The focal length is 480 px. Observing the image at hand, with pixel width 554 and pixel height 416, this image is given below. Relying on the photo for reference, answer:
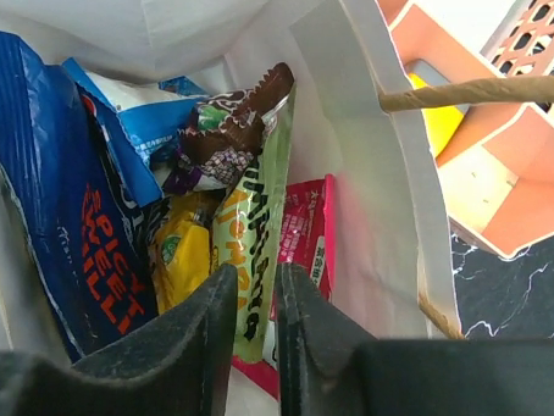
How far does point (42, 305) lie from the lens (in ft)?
0.407

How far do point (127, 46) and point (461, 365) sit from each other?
14.8cm

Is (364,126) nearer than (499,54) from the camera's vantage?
Yes

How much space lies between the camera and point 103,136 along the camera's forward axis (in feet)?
0.630

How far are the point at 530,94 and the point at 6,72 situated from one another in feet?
0.358

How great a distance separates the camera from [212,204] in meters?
0.220

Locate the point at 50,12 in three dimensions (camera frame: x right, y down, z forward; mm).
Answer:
(-54, -46, 115)

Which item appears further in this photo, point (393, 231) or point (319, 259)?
point (319, 259)

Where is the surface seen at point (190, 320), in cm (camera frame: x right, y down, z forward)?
(-1.7, 2.2, 9.4)

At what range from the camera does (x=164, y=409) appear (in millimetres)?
68

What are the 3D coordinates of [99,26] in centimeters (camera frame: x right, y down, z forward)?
(-4.8, -4.9, 13.0)

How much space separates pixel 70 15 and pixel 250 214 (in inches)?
3.29

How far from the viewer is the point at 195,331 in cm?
9.3

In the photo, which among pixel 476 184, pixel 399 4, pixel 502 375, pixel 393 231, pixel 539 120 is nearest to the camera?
pixel 502 375

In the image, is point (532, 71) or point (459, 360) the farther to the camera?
point (532, 71)

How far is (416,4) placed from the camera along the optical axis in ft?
0.738

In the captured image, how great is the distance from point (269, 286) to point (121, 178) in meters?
0.081

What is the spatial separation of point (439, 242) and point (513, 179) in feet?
0.832

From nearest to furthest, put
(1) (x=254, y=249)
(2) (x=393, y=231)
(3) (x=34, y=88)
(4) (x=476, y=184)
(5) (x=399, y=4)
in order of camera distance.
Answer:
(3) (x=34, y=88) → (2) (x=393, y=231) → (1) (x=254, y=249) → (5) (x=399, y=4) → (4) (x=476, y=184)

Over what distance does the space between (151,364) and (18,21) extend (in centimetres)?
9.2

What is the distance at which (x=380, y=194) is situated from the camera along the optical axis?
0.143 meters

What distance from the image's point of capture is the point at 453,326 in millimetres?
127

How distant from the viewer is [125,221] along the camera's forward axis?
217mm
